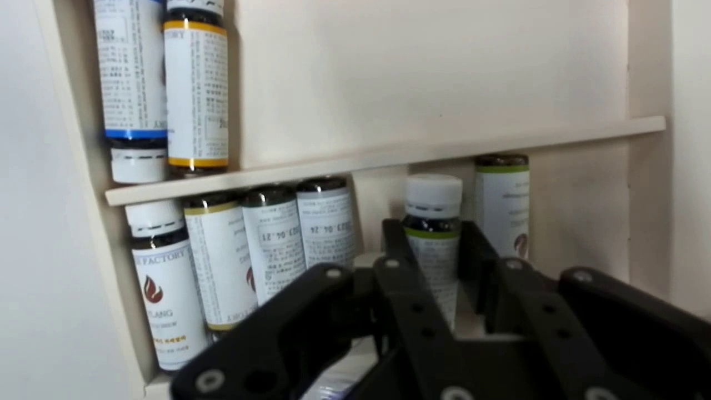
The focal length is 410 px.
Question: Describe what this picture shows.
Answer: A black gripper reaches toward a white-capped bottle among several small labeled bottles on pale shelves.

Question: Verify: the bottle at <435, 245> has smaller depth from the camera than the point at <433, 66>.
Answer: Yes

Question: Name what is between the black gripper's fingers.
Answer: a white-capped bottle

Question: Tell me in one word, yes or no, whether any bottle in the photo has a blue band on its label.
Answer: Yes

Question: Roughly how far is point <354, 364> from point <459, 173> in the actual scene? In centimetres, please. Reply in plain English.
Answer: Estimated: 11.3 centimeters.

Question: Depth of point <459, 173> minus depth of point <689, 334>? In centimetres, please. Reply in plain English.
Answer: by 9.9 centimeters

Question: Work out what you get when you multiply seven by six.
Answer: forty-two

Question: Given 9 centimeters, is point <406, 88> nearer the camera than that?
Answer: No

